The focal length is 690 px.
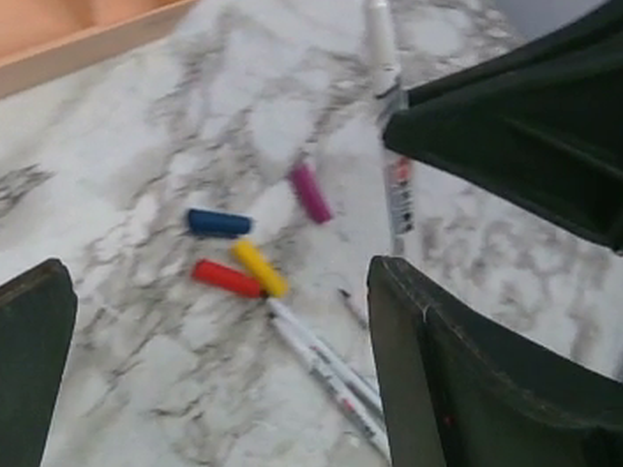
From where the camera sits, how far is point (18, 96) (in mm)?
354

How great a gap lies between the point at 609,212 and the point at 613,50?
0.052m

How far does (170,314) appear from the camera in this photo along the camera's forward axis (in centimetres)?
36.9

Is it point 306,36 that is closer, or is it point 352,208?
point 352,208

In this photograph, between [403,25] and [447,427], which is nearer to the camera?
[447,427]

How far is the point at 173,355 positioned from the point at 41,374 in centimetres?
24.3

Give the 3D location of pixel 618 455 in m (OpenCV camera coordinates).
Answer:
(0.022, 0.016, 0.054)

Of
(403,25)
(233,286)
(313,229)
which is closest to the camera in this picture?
(233,286)

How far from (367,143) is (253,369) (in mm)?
209

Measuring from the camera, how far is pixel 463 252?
54.8 cm

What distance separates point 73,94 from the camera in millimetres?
376

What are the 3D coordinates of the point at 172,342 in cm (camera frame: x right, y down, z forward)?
(-7.4, 5.7, 36.4)

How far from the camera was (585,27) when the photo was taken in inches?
8.96

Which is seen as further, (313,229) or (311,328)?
(313,229)

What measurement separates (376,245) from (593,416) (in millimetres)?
422

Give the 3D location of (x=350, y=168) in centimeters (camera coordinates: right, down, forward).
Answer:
(2.7, -4.7, 50.0)

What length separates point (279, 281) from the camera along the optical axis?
41.2cm

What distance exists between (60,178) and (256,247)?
125 millimetres

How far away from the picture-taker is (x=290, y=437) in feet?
1.283

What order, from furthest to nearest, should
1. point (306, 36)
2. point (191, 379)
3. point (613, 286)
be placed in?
point (613, 286) > point (306, 36) > point (191, 379)

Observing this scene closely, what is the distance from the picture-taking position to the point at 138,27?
383mm

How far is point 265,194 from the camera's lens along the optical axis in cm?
44.1

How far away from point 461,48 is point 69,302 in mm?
582
